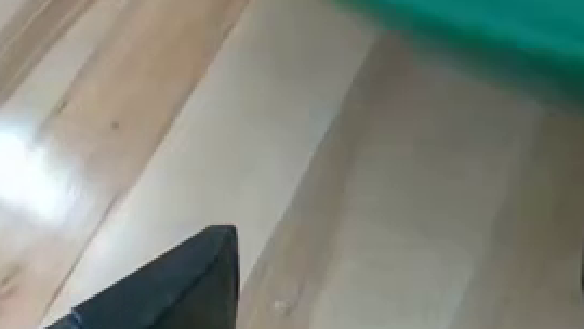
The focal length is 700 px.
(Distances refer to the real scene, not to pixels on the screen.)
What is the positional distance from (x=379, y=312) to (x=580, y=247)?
0.043m

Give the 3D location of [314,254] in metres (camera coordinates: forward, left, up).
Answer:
(0.158, -0.005, -0.020)

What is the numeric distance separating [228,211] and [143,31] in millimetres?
73

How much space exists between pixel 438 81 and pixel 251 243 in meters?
0.059

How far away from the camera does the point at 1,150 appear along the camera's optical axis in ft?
0.693

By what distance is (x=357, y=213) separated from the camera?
15.9 centimetres

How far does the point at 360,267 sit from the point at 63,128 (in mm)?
102

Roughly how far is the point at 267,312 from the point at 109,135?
74 millimetres

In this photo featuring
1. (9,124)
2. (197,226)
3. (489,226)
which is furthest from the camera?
(9,124)

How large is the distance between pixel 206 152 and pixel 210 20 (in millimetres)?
45

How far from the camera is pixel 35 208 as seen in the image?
0.195 m

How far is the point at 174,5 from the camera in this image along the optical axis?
0.214 m

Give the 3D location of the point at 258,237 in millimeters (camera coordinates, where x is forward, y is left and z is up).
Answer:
(165, 7, -17)

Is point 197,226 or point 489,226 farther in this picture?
point 197,226

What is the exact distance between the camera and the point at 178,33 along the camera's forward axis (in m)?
0.208

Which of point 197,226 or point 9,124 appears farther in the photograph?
point 9,124

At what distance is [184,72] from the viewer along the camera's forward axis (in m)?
0.199

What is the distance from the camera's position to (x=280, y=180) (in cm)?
17.0

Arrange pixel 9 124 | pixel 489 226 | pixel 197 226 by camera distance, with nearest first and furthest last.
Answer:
pixel 489 226
pixel 197 226
pixel 9 124

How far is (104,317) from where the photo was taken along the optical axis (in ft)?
0.249

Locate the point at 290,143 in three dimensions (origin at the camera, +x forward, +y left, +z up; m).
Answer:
(0.174, 0.000, 0.005)

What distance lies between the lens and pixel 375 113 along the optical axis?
16.9cm
